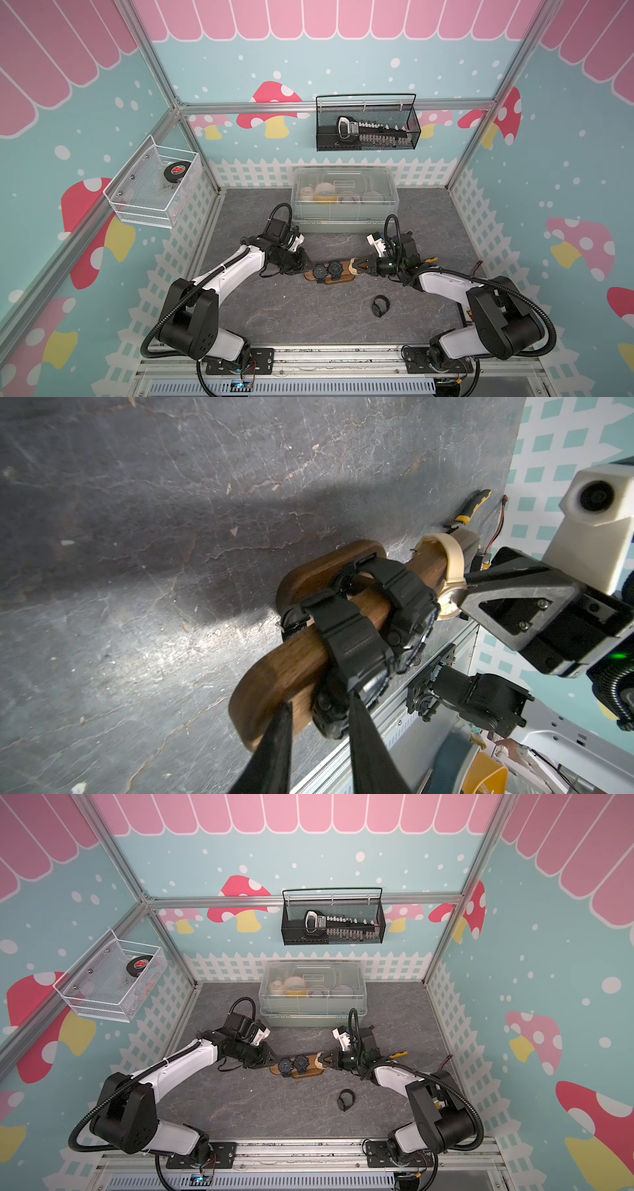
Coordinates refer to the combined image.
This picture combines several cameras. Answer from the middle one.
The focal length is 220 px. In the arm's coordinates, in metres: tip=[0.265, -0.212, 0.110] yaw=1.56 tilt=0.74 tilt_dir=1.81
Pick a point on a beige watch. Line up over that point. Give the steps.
Beige watch: at (455, 562)
Going straight down, the gripper lands at: (306, 702)
Offset right in the picture ≈ 0.145 m
Offset up in the picture ≈ 0.043 m
Picture right, in the arm's axes = (cos(yaw), sin(yaw)) = (cos(1.56), sin(1.56)) = (0.011, 1.000)
Picture up, in the arm's axes = (-sin(yaw), cos(yaw)) = (-1.000, 0.011)
Move = offset right × picture right + offset up × picture up = 0.145 × (0.011, 1.000) + 0.043 × (-1.000, 0.011) = (-0.041, 0.145) m
Target = tip + move = (0.265, -0.212) + (-0.041, 0.145) = (0.224, -0.067) m
Distance to move = √((-0.041)² + 0.145²) = 0.151 m
Lined up before the move (within 0.02 m)? 0.151 ≥ 0.02, so no
